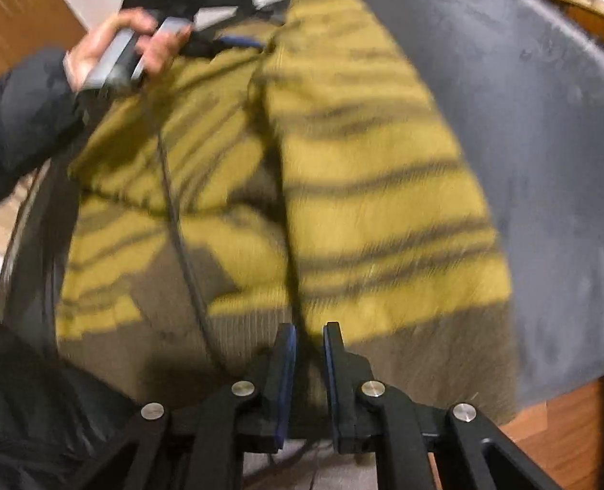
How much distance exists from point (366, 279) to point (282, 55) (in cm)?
19.4

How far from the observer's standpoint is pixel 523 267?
0.476ft

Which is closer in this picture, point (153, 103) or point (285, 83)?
point (285, 83)

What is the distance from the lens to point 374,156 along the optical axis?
0.167m

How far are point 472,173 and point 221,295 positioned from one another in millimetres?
187

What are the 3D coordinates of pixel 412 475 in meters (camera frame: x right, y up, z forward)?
(0.022, -0.047, 0.043)

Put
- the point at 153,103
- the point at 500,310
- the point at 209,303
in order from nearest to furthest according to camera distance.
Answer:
the point at 500,310 < the point at 209,303 < the point at 153,103

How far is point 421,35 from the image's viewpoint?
0.262 metres

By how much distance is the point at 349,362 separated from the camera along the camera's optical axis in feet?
0.293

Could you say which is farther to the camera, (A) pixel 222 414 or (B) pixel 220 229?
(B) pixel 220 229

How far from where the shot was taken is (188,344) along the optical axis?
0.165 meters

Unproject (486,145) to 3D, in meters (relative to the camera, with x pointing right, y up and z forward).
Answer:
(0.139, 0.076, 0.184)

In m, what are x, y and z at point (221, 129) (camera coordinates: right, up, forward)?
(-0.067, 0.096, 0.227)

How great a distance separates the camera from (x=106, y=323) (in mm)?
188

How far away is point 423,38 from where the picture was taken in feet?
0.846

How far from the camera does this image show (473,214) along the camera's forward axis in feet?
0.462

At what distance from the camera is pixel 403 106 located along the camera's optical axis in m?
0.177

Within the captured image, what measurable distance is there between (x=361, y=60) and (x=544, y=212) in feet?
0.609

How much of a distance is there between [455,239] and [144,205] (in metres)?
0.229

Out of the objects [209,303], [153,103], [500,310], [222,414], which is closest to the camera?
[222,414]

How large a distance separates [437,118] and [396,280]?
0.384ft

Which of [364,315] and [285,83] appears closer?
[364,315]

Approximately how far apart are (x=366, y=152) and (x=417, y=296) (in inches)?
3.51
